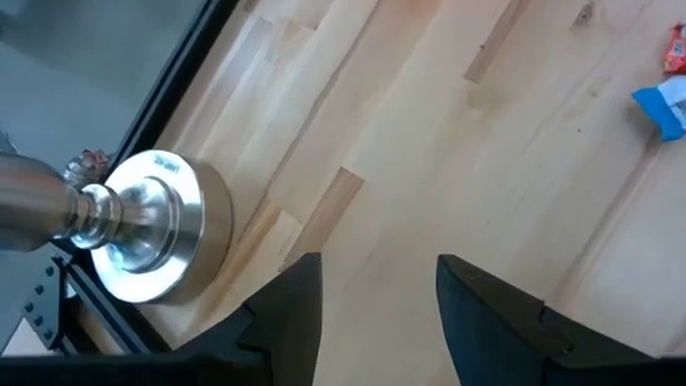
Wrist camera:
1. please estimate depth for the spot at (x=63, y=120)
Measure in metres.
1.905 m
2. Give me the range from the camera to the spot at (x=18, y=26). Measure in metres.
2.206 m
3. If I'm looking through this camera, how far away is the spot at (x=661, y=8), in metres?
0.240 m
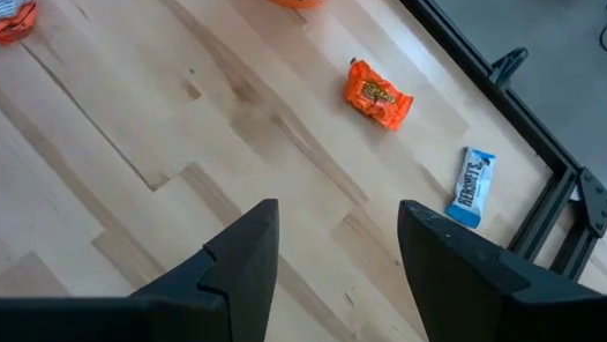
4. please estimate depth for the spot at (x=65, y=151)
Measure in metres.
0.296 m
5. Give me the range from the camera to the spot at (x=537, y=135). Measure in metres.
0.439 m
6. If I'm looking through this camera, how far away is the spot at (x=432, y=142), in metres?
0.406 m
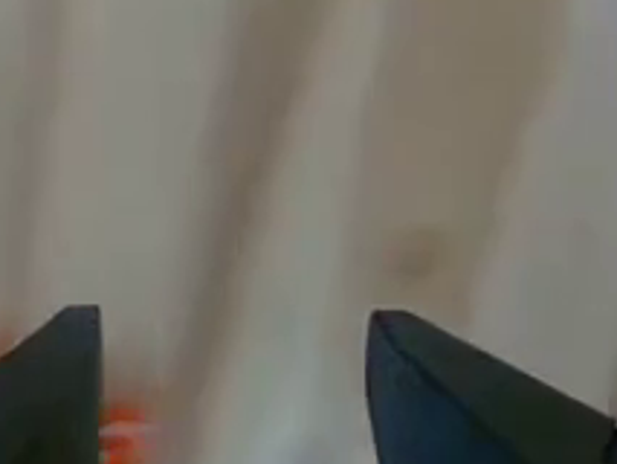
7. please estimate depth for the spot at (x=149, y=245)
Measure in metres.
0.290 m
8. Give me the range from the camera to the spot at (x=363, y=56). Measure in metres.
0.268 m
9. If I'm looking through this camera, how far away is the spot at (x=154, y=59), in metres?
0.271 m
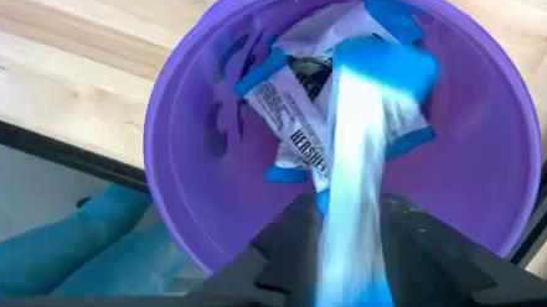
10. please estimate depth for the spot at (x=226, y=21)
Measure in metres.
0.134 m
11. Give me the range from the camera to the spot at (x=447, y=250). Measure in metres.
0.068 m
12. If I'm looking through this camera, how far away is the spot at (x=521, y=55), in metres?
0.212 m
